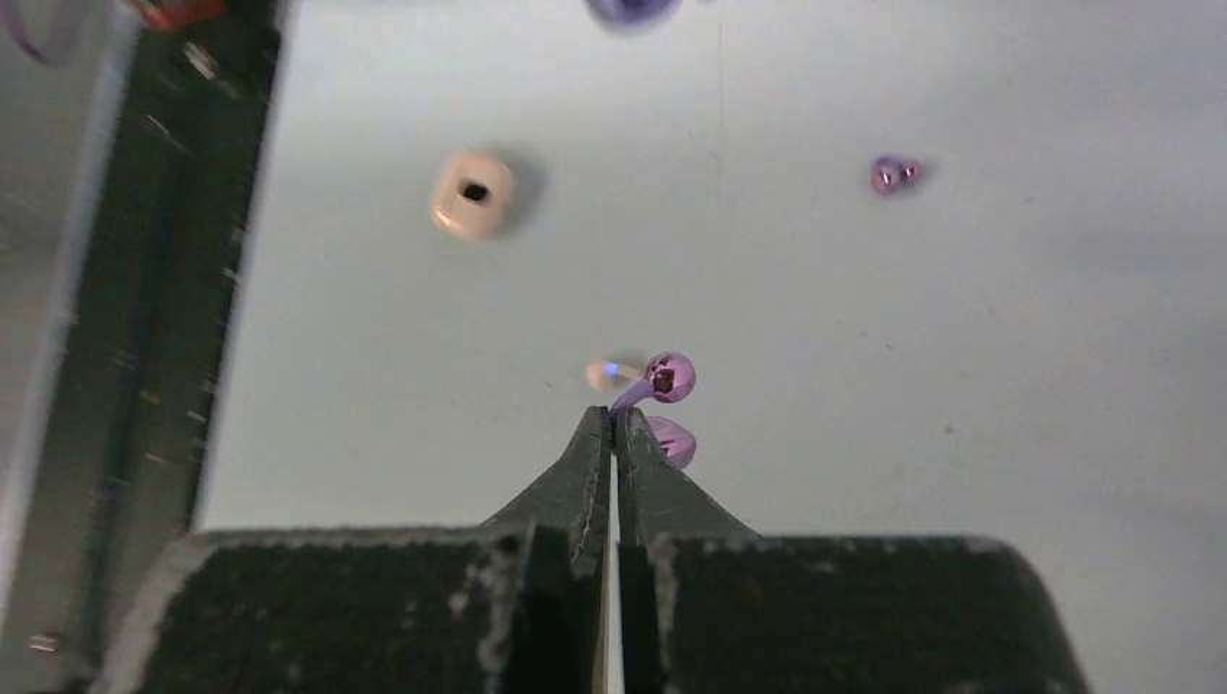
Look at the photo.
Question: The beige case at column 475, row 188 doesn't move. Which way, right or left, does the purple earbud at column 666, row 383 need to travel in the image to reach it?
Answer: left

Question: Is the beige case at column 475, row 188 narrower than a width of 0.084 m?
Answer: Yes.

Question: quick one: in the image, would the purple earbud go down or up to get to the beige case at column 475, row 188?
Answer: up

